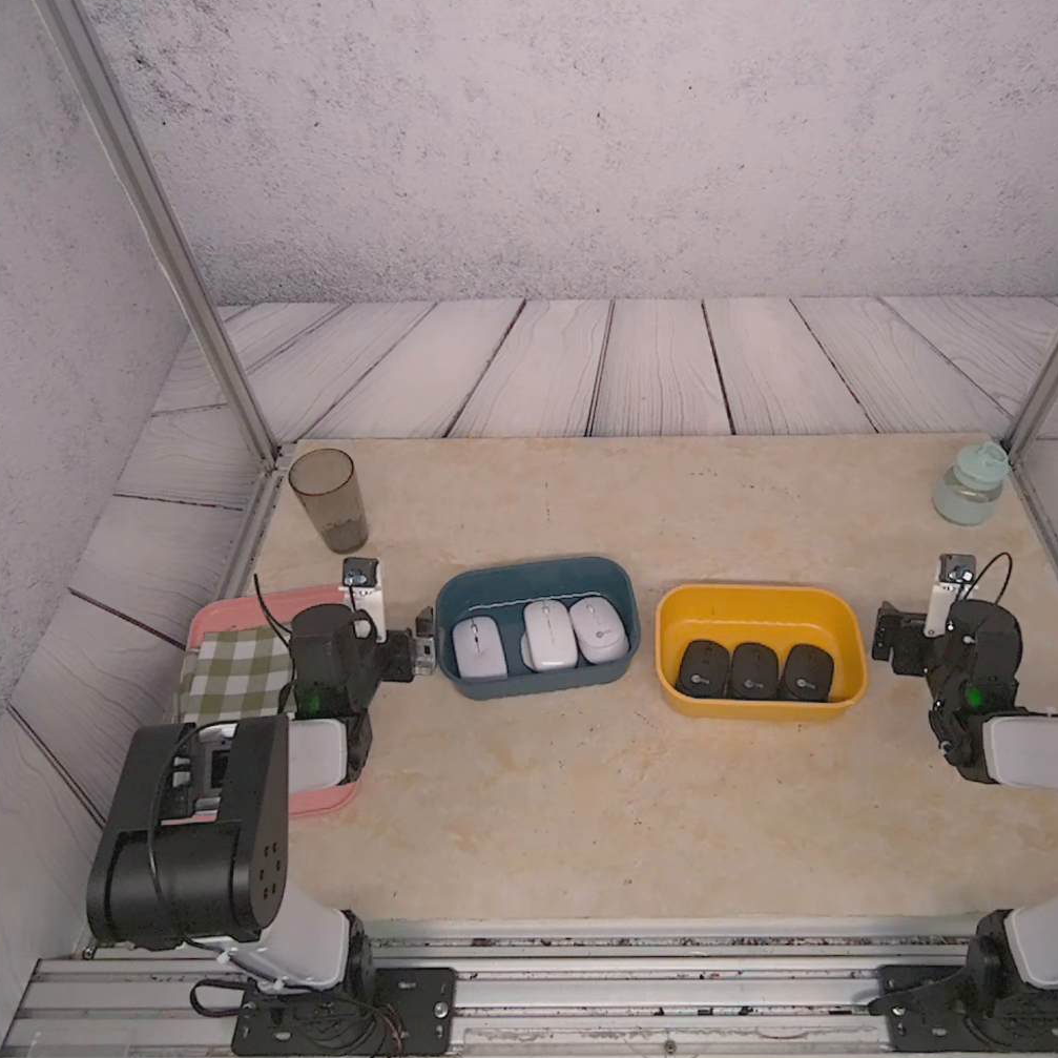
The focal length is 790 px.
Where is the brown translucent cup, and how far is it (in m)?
(323, 478), 1.013 m
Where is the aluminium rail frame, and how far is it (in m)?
(683, 1015), 0.755 m
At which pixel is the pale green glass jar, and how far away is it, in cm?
(965, 495), 109.1 cm
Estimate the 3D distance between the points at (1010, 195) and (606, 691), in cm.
78.4
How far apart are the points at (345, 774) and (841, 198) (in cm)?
85.4
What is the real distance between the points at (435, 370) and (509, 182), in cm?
31.6
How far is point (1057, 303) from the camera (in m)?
1.088
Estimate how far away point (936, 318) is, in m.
1.112
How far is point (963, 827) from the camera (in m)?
0.864
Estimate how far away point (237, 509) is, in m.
1.211
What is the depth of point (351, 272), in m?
1.055
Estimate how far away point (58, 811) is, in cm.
79.9
